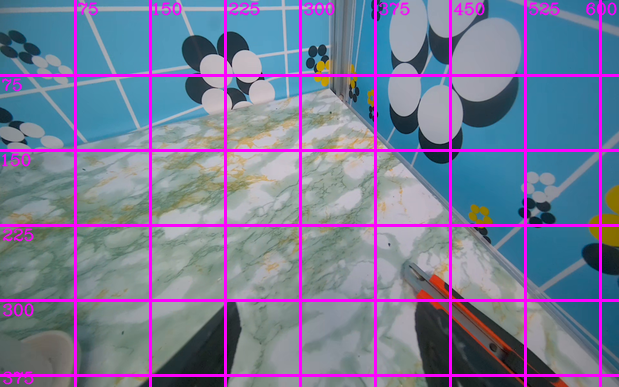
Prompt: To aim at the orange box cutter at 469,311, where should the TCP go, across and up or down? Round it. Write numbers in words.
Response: right five inches, then down three inches

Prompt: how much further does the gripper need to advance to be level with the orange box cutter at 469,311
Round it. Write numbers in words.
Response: two inches

